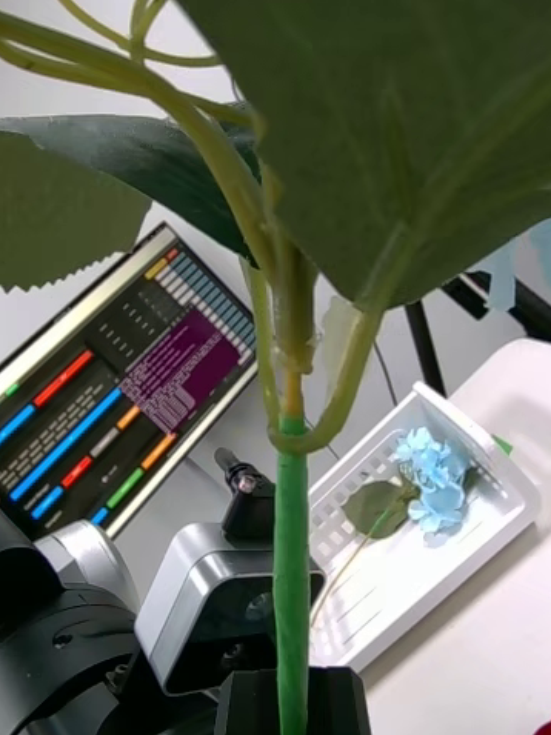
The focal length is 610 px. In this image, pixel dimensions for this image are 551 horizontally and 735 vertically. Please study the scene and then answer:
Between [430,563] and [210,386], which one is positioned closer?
[430,563]

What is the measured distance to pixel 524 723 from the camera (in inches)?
20.07

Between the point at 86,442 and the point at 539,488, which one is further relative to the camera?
the point at 86,442

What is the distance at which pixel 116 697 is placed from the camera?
0.185 m

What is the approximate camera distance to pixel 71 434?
6.275ft

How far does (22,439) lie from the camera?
1.846m

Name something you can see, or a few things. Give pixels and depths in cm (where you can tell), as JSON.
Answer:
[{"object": "blue flower", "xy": [380, 79]}, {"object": "monitor", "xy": [88, 399], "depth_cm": 194.9}]

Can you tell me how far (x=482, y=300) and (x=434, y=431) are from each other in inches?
17.57

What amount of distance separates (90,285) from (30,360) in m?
0.313

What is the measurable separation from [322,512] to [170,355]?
4.158 feet

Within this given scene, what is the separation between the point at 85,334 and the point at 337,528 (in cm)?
132.1

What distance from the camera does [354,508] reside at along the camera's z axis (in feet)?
2.955

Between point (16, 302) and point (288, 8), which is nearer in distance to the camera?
point (288, 8)

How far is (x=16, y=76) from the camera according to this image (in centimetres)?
201.9

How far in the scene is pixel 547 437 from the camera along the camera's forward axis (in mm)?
777

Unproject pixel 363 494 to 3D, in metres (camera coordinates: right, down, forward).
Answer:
(0.132, 0.190, 0.899)

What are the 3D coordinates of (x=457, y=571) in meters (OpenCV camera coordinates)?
(0.202, 0.226, 0.659)

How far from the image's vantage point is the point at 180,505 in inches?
97.59
